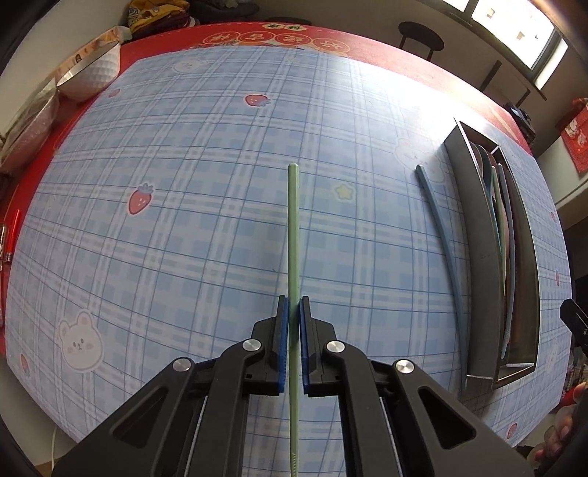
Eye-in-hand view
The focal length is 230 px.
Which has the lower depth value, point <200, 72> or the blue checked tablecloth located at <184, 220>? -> Pretty sure it's the blue checked tablecloth located at <184, 220>.
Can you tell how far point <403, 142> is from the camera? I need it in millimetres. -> 207 millimetres from the camera.
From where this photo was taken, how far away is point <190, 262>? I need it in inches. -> Estimated at 5.8 inches.
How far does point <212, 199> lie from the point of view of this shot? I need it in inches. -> I'd estimate 6.4 inches.
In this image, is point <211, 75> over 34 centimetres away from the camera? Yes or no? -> No
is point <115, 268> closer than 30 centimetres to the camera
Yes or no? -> Yes
